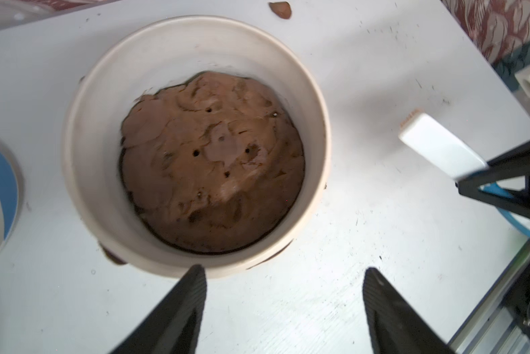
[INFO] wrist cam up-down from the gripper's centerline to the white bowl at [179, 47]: Up by 0.069 m.
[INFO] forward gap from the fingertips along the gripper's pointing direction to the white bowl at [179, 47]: 0.186 m.
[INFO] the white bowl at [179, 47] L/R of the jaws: Left.
